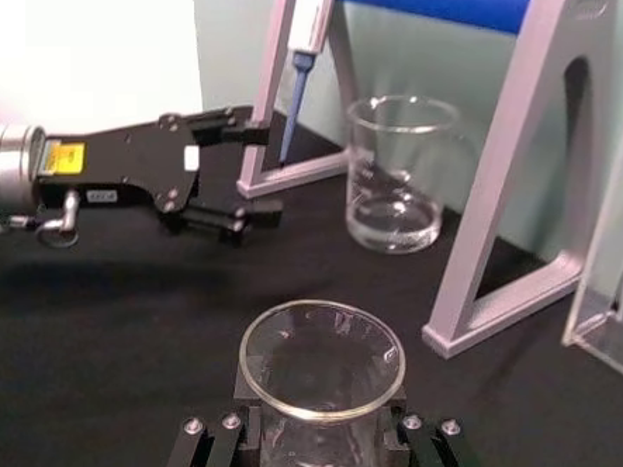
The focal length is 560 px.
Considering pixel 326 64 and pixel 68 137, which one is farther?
pixel 326 64

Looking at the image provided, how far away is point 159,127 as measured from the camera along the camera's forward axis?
1.195 feet

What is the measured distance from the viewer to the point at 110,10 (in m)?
0.953

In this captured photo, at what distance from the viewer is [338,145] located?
72.0 centimetres

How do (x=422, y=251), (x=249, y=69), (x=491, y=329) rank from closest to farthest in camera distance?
1. (x=491, y=329)
2. (x=422, y=251)
3. (x=249, y=69)

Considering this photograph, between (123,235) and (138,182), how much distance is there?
7.71 inches

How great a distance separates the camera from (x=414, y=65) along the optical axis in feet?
1.847

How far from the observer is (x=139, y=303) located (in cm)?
42.7

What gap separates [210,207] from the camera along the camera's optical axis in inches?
13.21

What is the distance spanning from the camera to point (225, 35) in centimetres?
93.2

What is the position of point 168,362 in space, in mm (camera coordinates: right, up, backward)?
(-96, -86, -372)

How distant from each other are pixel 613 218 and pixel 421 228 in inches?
6.60

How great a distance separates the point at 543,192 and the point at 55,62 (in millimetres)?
853

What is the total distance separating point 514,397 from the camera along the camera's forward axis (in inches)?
13.87

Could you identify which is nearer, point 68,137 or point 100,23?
point 68,137

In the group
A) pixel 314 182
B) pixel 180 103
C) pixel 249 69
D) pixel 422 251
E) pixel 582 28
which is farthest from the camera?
pixel 180 103

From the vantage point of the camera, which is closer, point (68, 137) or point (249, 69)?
point (68, 137)

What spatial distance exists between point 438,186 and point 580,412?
8.11 inches

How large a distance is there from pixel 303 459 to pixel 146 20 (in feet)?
3.296

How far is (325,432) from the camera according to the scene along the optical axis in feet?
0.465

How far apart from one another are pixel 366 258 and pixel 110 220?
0.830ft

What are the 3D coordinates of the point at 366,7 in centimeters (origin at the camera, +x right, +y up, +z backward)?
(6.0, 24.8, -59.7)

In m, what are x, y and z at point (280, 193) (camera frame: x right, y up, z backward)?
(-0.034, 0.044, -0.594)
